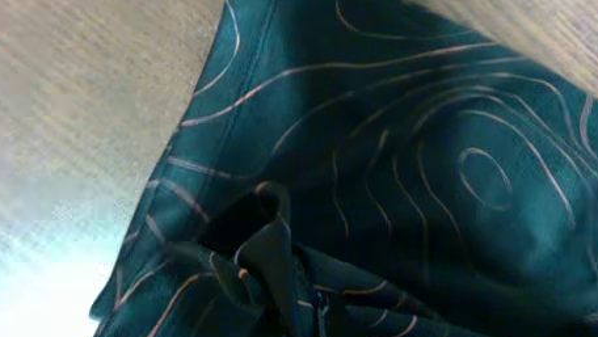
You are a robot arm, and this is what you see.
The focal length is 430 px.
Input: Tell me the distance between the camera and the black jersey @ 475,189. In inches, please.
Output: Approximately 7.5 inches.
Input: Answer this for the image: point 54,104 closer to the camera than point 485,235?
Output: Yes.
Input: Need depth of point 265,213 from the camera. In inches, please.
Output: Approximately 6.7 inches.
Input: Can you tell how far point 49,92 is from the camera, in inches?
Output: Approximately 6.4 inches.
